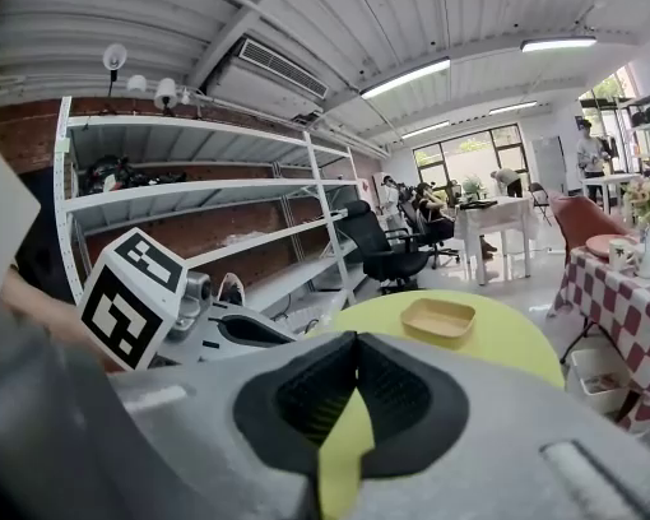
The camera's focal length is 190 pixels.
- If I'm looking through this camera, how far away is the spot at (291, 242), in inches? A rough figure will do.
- about 97 inches
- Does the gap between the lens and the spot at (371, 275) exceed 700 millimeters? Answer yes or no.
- yes
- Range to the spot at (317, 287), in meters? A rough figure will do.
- about 2.61 meters
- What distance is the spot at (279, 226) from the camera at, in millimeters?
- about 2320 millimeters
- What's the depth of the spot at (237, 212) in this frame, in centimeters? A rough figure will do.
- about 190 centimeters
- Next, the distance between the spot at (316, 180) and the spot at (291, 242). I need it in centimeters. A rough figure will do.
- about 89 centimeters
